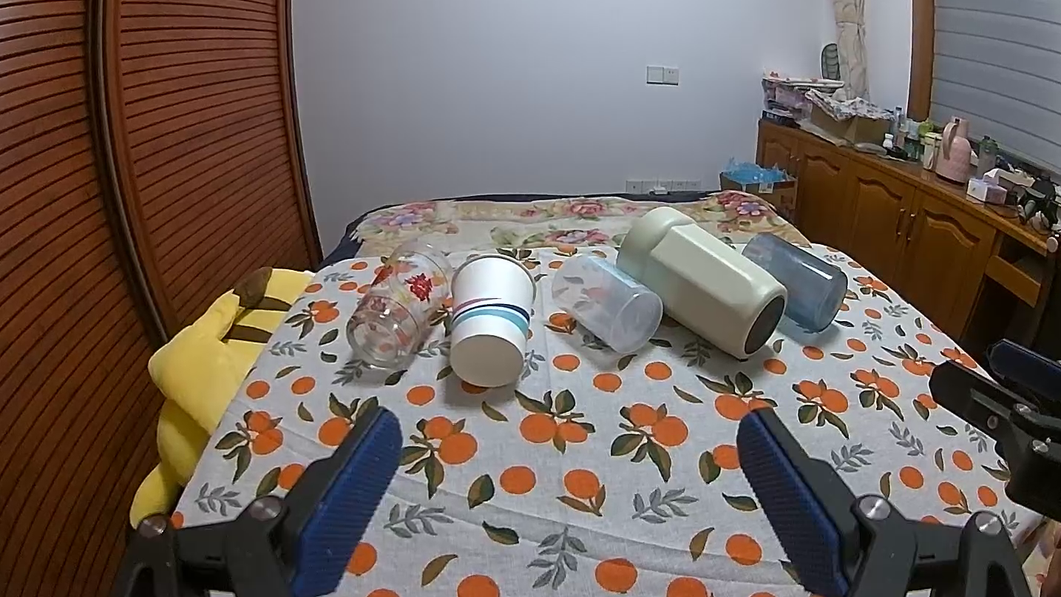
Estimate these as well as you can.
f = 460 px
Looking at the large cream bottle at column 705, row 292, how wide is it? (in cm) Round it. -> Somewhere near 7cm.
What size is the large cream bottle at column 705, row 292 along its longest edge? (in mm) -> My estimate is 148mm.
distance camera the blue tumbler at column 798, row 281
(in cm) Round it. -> Looks like 38cm.
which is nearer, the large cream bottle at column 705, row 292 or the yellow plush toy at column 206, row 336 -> The closer one is the large cream bottle.
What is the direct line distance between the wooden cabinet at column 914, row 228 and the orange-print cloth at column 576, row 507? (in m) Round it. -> 1.67m or so.
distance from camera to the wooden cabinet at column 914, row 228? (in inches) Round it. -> 51in, roughly.
